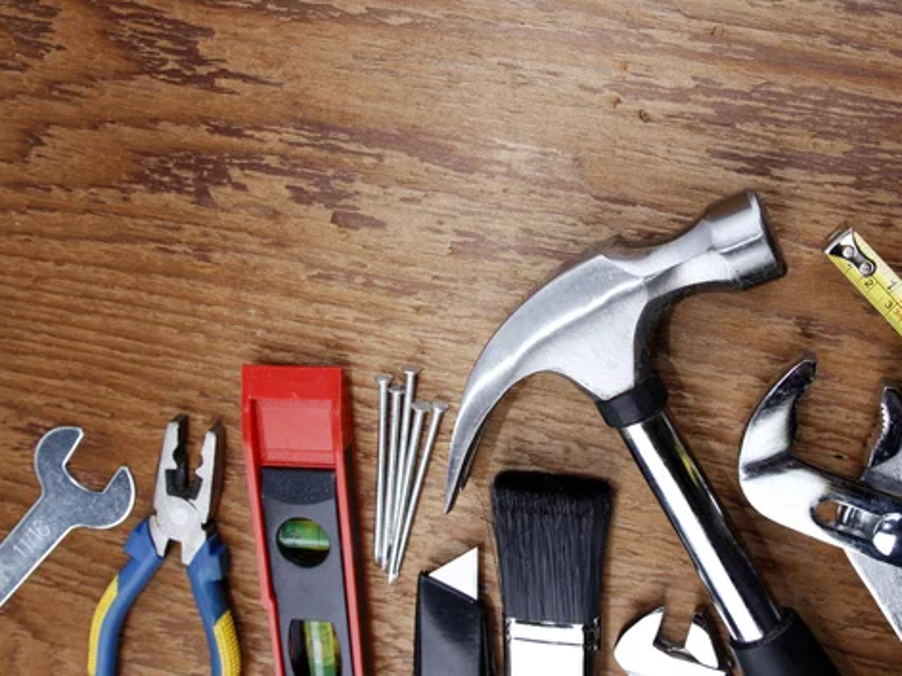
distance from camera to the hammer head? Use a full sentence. Seen from the camera, the hammer head lies at a depth of 0.600 m.
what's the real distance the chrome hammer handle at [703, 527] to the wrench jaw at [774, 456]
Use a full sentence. A string stretched from the chrome hammer handle at [703, 527] to the wrench jaw at [774, 456] would measure 0.038 m.
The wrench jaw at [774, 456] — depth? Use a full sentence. In this image, the depth of the wrench jaw at [774, 456] is roughly 0.618 m.
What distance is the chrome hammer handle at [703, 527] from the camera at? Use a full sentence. Measured from the camera, the chrome hammer handle at [703, 527] is 0.614 m away.
